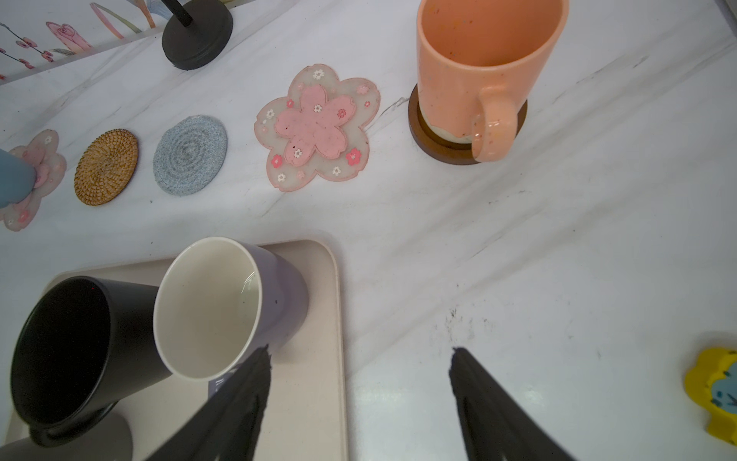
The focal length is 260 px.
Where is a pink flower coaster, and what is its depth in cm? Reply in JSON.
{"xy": [308, 125], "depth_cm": 30.0}
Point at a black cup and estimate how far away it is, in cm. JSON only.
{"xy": [85, 357], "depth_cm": 21.2}
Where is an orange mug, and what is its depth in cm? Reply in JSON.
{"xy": [484, 42], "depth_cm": 22.4}
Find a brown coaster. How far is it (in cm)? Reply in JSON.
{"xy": [106, 167], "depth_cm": 35.8}
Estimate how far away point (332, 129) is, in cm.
29.1
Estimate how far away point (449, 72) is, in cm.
16.5
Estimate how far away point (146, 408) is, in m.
0.258
